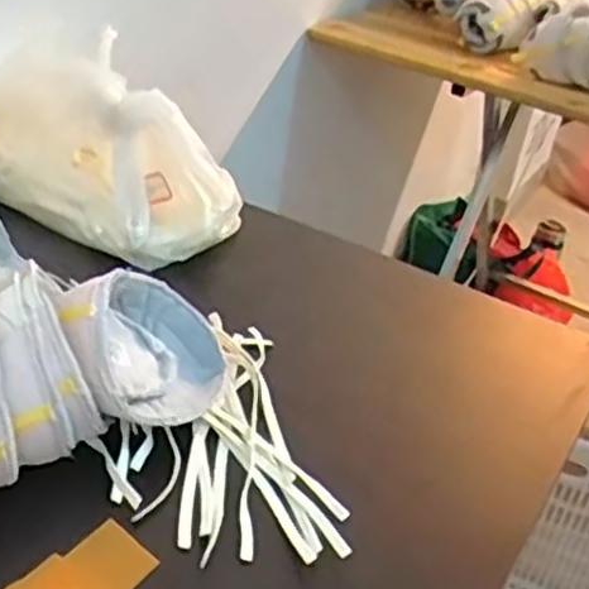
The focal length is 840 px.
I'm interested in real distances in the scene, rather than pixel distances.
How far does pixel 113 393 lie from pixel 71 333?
4.3cm

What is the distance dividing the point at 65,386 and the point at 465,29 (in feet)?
3.446

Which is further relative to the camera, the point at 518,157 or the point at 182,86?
the point at 518,157

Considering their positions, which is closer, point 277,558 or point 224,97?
point 277,558

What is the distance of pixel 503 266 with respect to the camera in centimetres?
206.4

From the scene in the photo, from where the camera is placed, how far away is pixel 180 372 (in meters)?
0.558

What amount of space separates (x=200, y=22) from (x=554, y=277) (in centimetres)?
121.0

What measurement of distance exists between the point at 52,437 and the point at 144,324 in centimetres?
12.3

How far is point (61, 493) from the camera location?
2.060 feet

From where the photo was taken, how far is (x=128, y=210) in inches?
27.52

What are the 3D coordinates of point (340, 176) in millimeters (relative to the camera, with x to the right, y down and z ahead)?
(84, -217, 1546)

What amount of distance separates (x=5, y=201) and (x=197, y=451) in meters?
0.358

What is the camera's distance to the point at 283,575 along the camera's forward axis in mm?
445

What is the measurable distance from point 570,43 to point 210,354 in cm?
82.0

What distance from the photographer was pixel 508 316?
70.7cm

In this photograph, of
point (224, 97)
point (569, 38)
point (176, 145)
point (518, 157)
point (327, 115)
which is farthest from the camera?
point (518, 157)

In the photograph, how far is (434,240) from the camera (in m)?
2.110

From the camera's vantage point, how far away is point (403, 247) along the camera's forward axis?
7.118 ft

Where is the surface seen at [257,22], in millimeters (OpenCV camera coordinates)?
(-53, -386, 1195)

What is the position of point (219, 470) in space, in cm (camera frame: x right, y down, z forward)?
(-4.5, 10.6, 50.3)

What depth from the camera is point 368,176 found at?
154.8 centimetres

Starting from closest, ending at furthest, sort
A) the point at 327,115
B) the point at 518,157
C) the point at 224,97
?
the point at 224,97 → the point at 327,115 → the point at 518,157

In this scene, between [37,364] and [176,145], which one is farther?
[176,145]
